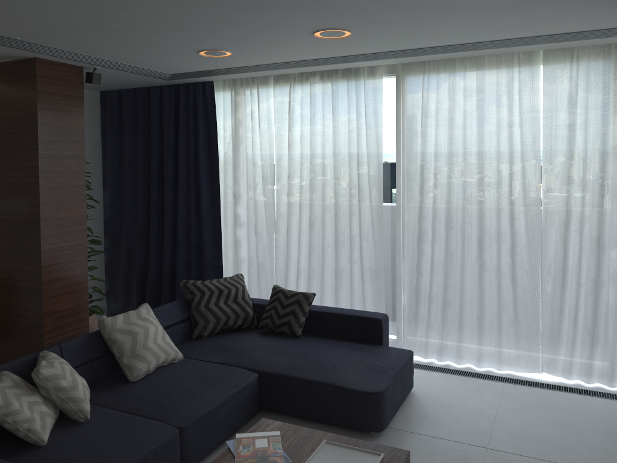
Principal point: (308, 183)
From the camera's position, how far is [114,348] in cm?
343

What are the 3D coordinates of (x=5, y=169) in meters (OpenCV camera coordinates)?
(-2.47, -0.12, 4.35)

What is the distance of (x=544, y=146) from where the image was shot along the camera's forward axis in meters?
4.12

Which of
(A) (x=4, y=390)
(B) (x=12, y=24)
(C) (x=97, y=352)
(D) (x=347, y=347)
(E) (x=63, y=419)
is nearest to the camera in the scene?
(A) (x=4, y=390)

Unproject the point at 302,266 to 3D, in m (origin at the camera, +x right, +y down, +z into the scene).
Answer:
(-0.06, 0.80, 5.14)

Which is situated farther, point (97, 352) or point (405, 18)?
point (97, 352)

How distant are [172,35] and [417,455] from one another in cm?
300

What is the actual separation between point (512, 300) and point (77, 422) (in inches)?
126

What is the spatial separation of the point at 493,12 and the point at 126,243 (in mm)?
4544

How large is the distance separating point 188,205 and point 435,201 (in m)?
2.59

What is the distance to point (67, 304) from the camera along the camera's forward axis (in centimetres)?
443

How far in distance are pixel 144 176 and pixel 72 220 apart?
4.68 ft

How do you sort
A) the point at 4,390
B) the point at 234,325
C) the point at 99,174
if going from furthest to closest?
the point at 99,174 → the point at 234,325 → the point at 4,390

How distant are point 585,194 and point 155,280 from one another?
4274 mm

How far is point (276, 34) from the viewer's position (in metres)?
3.51

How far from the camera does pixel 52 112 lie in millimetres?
4283

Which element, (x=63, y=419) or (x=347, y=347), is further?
(x=347, y=347)

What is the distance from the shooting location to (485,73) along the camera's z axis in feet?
14.0

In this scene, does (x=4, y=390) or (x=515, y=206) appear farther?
(x=515, y=206)

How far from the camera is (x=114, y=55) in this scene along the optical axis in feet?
13.5

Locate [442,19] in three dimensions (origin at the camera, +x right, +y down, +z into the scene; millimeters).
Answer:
(801, -982, 3181)

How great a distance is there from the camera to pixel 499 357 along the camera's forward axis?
4306 millimetres

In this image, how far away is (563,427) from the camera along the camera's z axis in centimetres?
340
